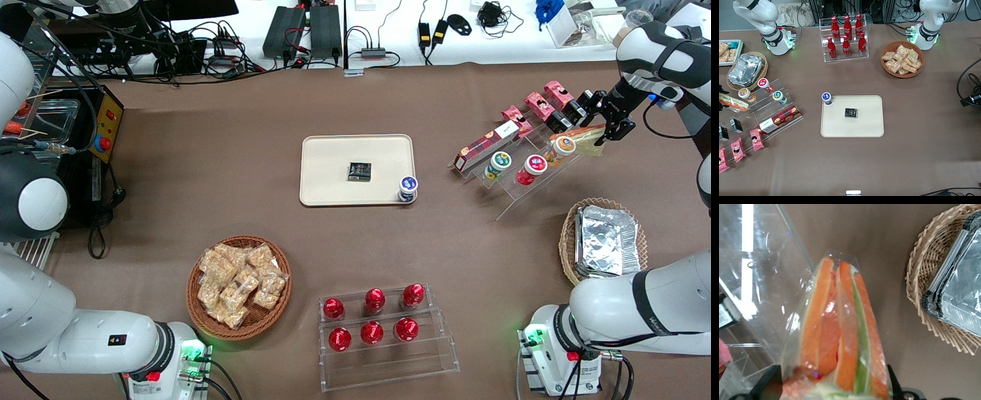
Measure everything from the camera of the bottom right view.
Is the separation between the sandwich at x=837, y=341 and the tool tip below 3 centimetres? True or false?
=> false
